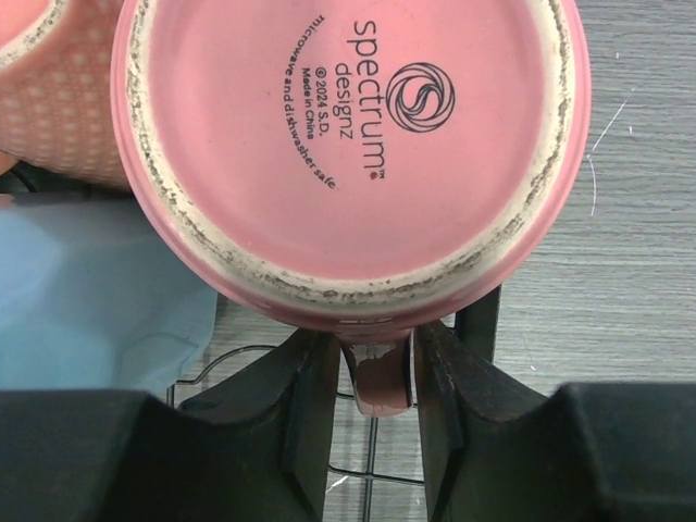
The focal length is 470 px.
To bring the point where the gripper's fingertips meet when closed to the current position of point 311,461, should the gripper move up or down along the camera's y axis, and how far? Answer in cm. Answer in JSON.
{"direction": "down", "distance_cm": 2.3}

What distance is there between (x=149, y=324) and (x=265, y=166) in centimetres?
7.6

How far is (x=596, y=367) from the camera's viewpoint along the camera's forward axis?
0.224 meters

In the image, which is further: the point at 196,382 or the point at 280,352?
the point at 196,382

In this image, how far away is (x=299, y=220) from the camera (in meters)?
0.094

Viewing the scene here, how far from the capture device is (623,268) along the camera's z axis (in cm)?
22.0

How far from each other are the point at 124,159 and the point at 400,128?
0.179 feet

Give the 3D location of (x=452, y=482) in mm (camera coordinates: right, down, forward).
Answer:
(16, 33, 69)

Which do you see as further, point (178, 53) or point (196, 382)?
point (196, 382)

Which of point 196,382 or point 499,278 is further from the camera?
point 196,382

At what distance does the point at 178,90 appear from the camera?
95mm

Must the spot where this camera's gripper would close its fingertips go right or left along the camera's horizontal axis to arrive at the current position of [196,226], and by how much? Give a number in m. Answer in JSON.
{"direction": "left", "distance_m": 0.038}

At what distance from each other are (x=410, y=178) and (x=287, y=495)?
6.1cm

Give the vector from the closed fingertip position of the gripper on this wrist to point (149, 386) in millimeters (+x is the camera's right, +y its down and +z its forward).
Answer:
(-70, 20, 1)

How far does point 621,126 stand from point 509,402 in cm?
19.4

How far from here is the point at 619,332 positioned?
0.222 meters

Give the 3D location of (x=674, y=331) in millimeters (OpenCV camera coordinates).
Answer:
(163, 35, 221)

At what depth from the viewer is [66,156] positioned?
0.415 ft

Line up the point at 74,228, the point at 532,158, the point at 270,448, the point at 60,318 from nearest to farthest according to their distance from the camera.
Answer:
the point at 270,448 < the point at 532,158 < the point at 60,318 < the point at 74,228

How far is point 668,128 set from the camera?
213 mm

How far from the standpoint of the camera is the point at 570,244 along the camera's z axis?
0.220 metres

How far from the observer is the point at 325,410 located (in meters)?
0.118

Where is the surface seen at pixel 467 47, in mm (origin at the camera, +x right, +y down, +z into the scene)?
(24, -42, 91)

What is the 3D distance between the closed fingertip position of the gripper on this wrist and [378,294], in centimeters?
5.9

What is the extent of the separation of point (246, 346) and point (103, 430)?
0.183m

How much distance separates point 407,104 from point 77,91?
7.2cm

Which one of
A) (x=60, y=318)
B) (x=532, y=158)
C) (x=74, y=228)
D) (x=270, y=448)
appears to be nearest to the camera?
(x=270, y=448)
